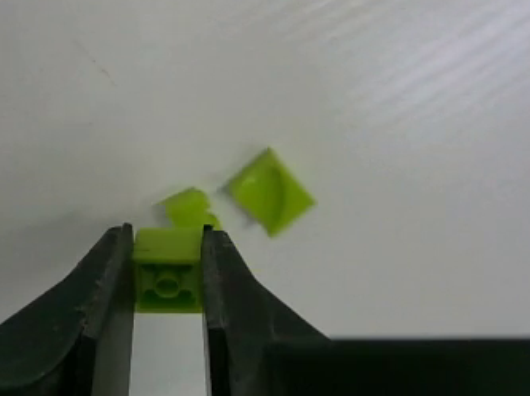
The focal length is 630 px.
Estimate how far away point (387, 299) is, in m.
0.19
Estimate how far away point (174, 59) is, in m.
0.16
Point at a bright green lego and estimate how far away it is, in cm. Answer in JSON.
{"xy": [266, 190], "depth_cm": 17.0}
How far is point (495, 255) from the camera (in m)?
0.19
